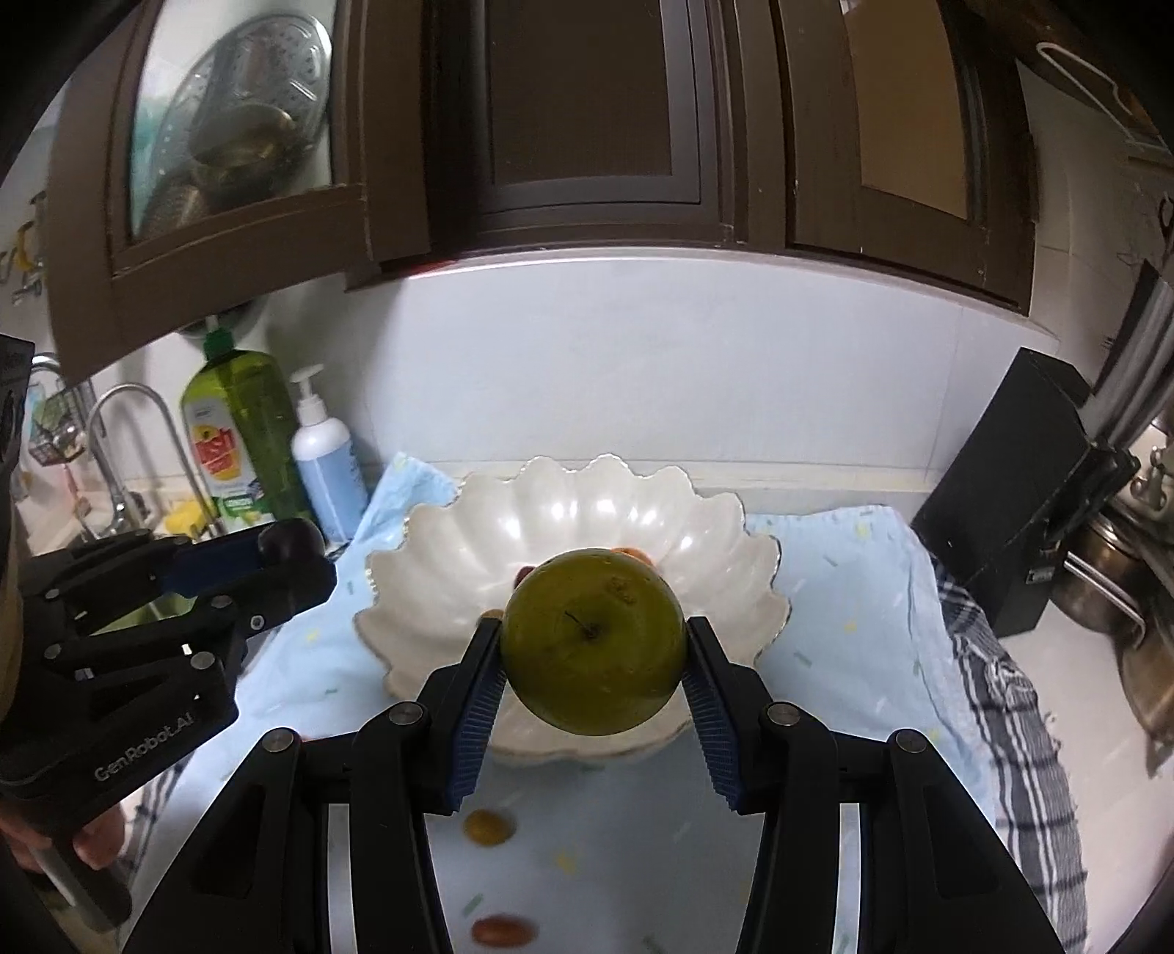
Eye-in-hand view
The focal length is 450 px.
Set the gripper width for the green apple located at (593,643): how wide is it? roughly 4.4 centimetres
What is the Euclidean distance between the light blue cloth located at (844,610) and the plum located at (292,544)? That's roughly 36.6 centimetres.
How far do you reckon the bowl located at (441,544) is from the green apple located at (593,643)? Somewhere around 28.8 centimetres.
For this image, determine the depth of the plum located at (292,544). About 13.3 centimetres from the camera.
Depth reading at the green apple located at (593,643)? 9.5 centimetres.
